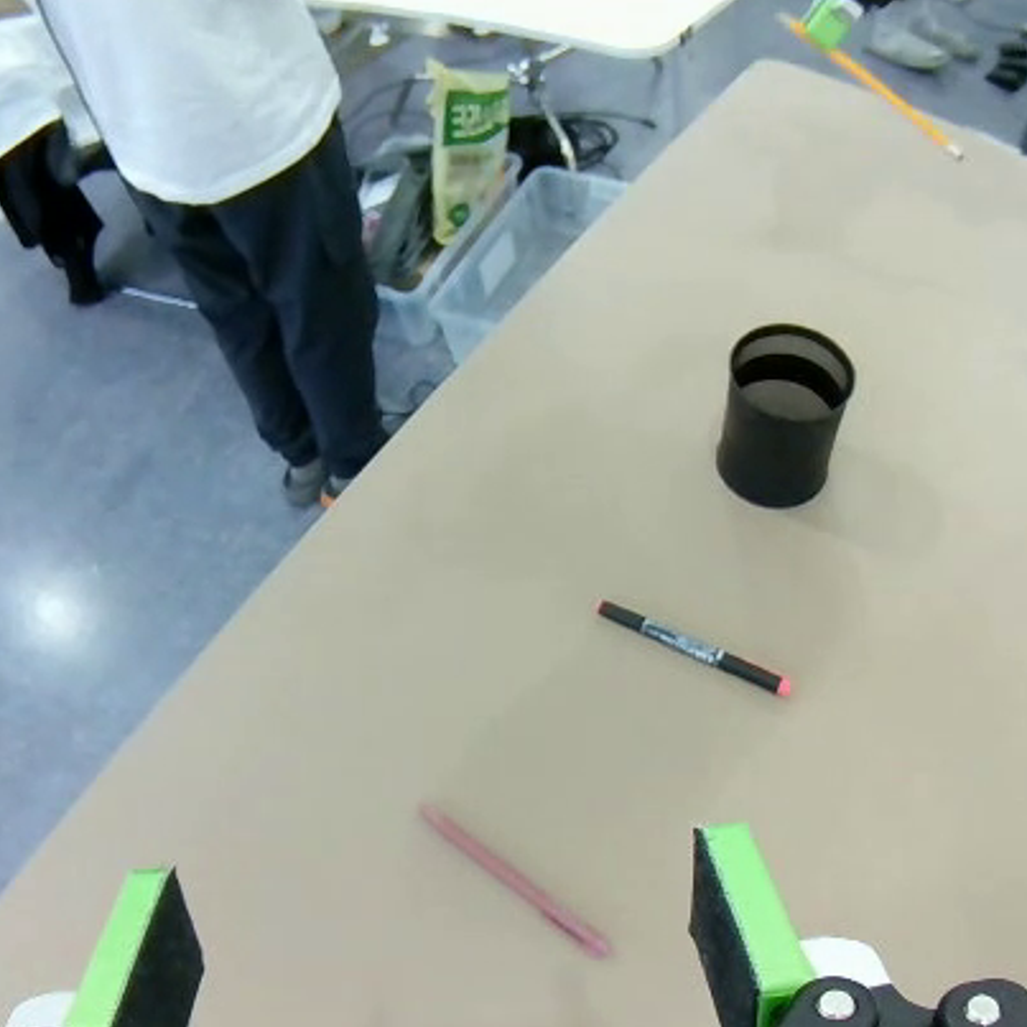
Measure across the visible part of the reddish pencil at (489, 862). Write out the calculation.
Physical size ≈ 14.3 cm
Edge pixels: (421, 809), (608, 955)
Apparent size = √((608 - 421)² + (955 - 809)²) = 237 px
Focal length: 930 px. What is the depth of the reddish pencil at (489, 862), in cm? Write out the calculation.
Depth = focal length · physical size / apparent size = 930 · 14.3 / 237 = 56.1 cm
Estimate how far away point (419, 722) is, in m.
0.59
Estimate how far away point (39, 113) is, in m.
1.81
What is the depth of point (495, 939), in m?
0.52
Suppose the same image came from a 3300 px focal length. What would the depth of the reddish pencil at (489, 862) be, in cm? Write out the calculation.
Depth = focal length · physical size / apparent size = 3300 · 14.3 / 237 = 199.1 cm
